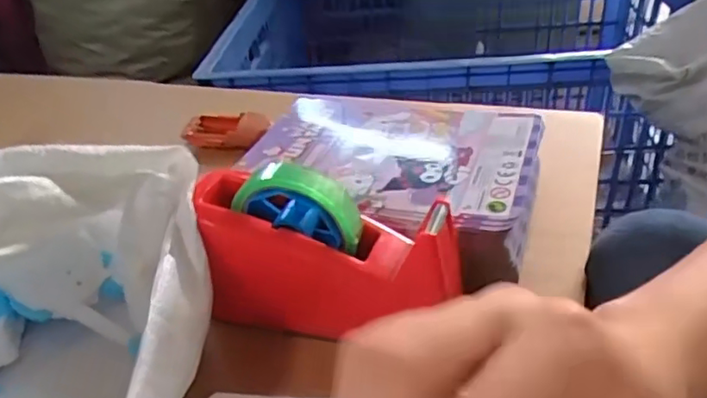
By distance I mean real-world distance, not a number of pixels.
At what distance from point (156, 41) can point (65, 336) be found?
5.389ft

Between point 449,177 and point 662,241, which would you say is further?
point 449,177

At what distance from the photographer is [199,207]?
426 millimetres

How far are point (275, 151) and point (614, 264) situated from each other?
30.0 cm

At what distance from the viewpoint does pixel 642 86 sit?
74.5 centimetres

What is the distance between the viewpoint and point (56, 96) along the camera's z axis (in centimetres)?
90.3

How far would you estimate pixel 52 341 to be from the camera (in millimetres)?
446

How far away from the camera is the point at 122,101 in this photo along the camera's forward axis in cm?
88.5

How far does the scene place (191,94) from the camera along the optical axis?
852 mm

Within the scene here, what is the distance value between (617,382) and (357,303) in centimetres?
25.6

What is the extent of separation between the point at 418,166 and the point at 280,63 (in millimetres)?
843

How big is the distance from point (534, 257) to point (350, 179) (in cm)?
16.3

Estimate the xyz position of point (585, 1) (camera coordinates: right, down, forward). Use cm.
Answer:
(53.5, -45.6, 138.7)

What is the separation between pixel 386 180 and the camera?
497 mm

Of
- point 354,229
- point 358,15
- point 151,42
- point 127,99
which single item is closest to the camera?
point 354,229

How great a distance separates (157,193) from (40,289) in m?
0.111

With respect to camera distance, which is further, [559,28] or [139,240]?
[559,28]

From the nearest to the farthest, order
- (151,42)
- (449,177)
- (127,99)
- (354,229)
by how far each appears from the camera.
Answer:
1. (354,229)
2. (449,177)
3. (127,99)
4. (151,42)

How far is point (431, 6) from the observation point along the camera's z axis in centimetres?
137.7

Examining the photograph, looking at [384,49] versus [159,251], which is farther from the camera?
[384,49]

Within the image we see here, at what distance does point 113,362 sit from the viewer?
42.4 centimetres

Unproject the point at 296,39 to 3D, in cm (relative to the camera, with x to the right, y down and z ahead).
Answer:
(-14.3, -39.8, 149.8)

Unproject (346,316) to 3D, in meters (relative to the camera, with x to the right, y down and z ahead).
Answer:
(-0.005, 0.081, 0.417)
